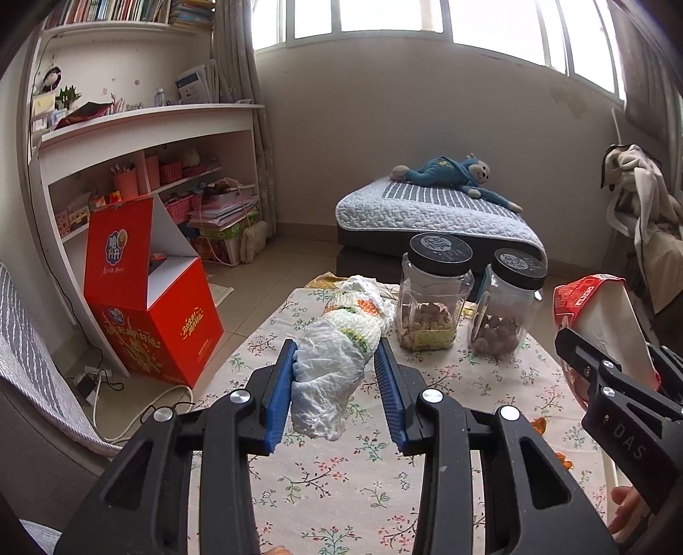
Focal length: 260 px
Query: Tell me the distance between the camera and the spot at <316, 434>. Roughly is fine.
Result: Roughly 9cm from the viewpoint.
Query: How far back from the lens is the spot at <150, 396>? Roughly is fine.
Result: Somewhere near 57cm.
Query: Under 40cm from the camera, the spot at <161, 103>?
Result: nope
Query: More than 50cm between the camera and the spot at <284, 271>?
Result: yep
